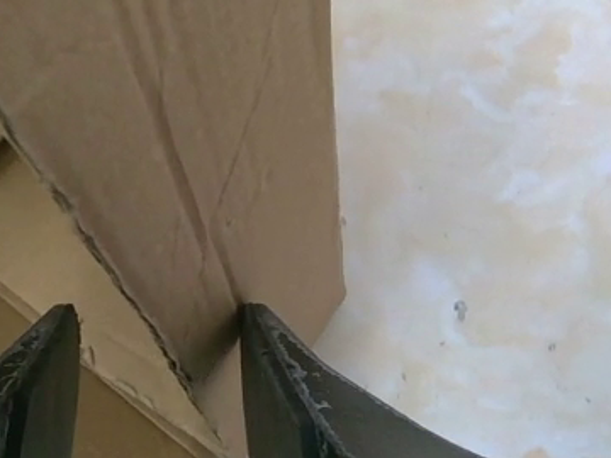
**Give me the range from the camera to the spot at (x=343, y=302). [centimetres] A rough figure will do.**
23

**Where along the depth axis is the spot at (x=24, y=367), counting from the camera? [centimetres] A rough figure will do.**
10

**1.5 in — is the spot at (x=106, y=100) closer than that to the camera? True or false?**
false

